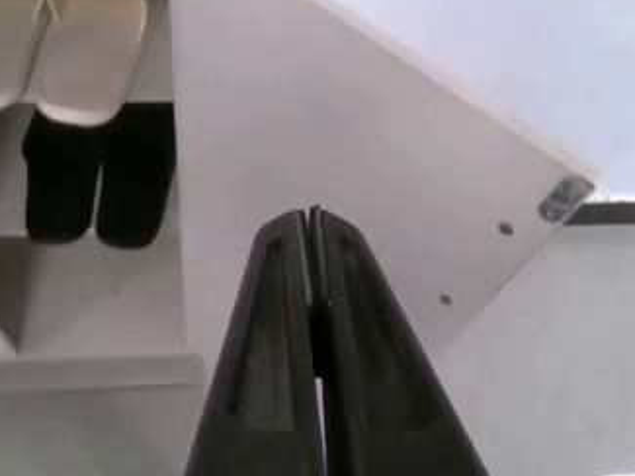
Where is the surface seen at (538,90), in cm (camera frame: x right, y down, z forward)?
(27.3, -18.3, 83.4)

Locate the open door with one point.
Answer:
(344,131)

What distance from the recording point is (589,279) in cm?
119.6

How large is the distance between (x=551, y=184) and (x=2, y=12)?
0.461m

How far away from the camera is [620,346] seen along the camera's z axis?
115.1 cm

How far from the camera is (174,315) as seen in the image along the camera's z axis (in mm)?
981

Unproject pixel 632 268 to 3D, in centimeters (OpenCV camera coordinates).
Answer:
(56.9, 5.7, 121.4)

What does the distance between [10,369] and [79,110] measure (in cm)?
60.1

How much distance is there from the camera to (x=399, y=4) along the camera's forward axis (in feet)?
2.272

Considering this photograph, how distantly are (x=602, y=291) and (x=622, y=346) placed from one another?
0.335ft

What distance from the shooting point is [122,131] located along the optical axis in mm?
724

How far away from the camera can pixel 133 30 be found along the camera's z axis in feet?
1.787

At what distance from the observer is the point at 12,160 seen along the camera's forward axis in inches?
29.82

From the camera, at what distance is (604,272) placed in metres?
1.206

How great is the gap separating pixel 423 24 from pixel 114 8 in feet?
1.116
